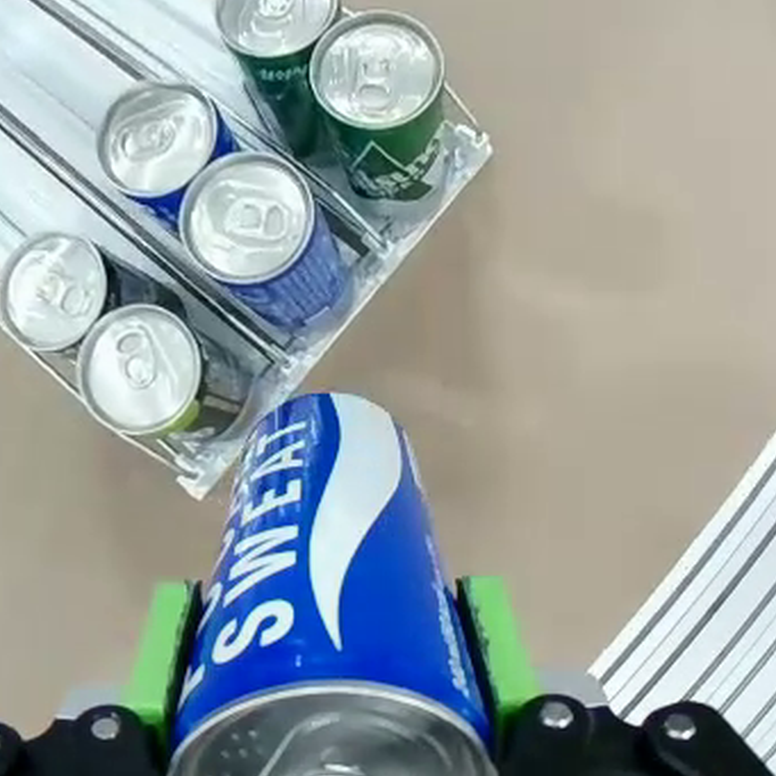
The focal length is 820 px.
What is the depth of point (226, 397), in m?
0.352
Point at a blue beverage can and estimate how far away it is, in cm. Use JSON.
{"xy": [333, 727], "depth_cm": 9.9}
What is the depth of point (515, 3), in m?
0.448
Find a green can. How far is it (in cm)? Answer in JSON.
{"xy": [378, 71], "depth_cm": 30.4}
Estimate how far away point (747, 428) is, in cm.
40.4
